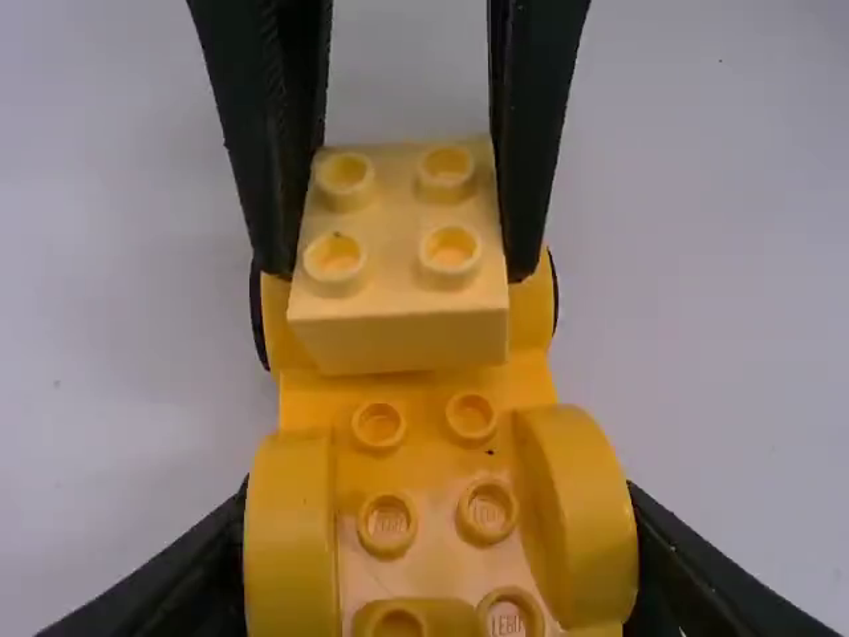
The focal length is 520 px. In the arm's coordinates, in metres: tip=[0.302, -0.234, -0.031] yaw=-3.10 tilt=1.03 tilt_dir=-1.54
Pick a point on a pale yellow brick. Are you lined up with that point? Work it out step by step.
Pale yellow brick: pixel (398, 299)
Going straight down, the gripper lands at: (438, 511)
Error right in the image: about -0.007 m
Error up in the image: about 0.022 m
Image right, in the arm's axes = (cos(yaw), sin(yaw)) = (cos(-3.10), sin(-3.10)) = (-0.999, -0.042)
Image up, in the arm's axes = (-sin(yaw), cos(yaw)) = (0.042, -0.999)
Move = error right * image right + error up * image up = -0.007 * (-0.999, -0.042) + 0.022 * (0.042, -0.999) = (0.008, -0.022) m
Target = tip + move = (0.302, -0.234) + (0.008, -0.022) = (0.310, -0.256) m
Distance to move = sqrt(0.008^2 + (-0.022)^2) = 0.023 m
Lined up (within 0.02 m)? 0.023 >= 0.02, so no
